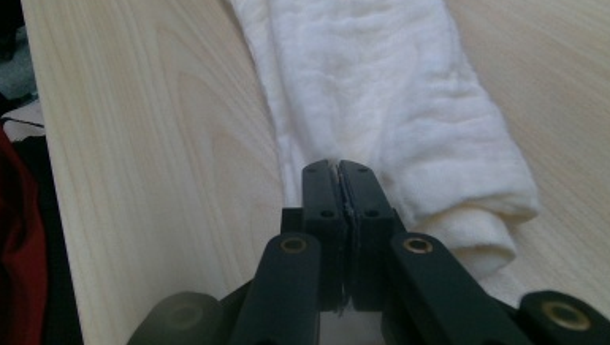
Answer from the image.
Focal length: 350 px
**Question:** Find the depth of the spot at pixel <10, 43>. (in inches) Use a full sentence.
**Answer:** The estimated depth of the spot at pixel <10, 43> from the camera is 57.8in.

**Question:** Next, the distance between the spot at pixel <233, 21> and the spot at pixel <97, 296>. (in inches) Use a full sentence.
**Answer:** The distance of the spot at pixel <233, 21> from the spot at pixel <97, 296> is about 5.3in.

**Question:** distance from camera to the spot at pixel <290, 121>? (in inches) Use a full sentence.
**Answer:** The camera is separated from the spot at pixel <290, 121> by 4.7in.

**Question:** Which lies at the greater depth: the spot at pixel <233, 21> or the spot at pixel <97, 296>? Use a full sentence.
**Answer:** Between the spot at pixel <97, 296> and the spot at pixel <233, 21>, the one that lies farther from the camera is the spot at pixel <233, 21>.

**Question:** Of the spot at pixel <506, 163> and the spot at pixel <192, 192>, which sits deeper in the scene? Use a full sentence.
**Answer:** Of the two, the spot at pixel <506, 163> and the spot at pixel <192, 192>, the farther is the spot at pixel <192, 192>.

